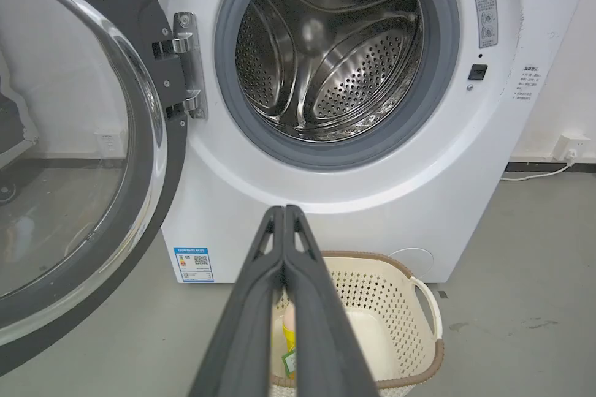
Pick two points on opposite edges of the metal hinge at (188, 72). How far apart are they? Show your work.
Actual span ≈ 13.9 cm
Edge pixels: (180, 12), (195, 118)
Span in pixels = sqrt((195 - 180)^2 + (118 - 12)^2) = 107 px
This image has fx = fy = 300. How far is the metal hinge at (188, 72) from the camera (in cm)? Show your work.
Depth = focal length * actual span / span in pixels = 300 * 13.9 / 107 = 39.0 cm
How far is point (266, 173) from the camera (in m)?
0.516
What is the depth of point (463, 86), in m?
0.431
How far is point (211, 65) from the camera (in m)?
0.414
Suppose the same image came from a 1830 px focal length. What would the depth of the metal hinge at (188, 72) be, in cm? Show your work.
Depth = focal length * actual span / span in pixels = 1830 * 13.9 / 107 = 237.7 cm
